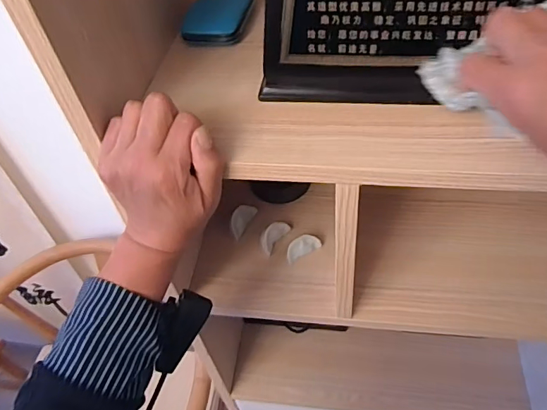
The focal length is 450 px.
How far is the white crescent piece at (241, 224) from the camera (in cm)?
60.2
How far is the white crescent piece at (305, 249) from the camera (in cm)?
56.5
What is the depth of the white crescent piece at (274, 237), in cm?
57.6
